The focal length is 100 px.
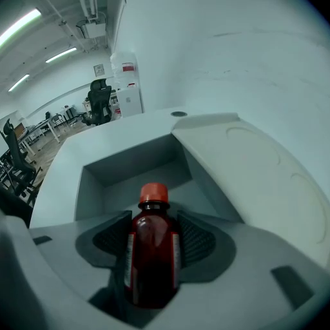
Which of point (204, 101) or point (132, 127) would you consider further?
point (204, 101)

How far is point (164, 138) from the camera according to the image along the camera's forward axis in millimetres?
123

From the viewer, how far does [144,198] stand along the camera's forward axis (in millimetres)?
90

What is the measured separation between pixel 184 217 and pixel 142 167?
89mm

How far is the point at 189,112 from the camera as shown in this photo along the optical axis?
14.67 inches

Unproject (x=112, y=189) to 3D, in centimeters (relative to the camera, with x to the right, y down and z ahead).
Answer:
(-7.8, 3.8, 13.0)

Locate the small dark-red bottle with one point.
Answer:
(150,258)

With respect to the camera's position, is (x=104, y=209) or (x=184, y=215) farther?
(x=104, y=209)

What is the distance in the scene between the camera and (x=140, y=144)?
0.371 feet

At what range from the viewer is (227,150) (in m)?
0.09

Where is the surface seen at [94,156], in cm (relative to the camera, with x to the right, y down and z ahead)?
(-16.5, -1.9, 19.3)

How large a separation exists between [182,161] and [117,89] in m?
1.35

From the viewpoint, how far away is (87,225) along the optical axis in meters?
0.04

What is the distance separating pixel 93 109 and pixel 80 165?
173.6 centimetres

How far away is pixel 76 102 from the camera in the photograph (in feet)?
9.02

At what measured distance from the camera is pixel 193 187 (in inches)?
5.02

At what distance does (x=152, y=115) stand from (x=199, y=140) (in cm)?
32.5

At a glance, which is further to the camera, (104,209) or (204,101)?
(204,101)
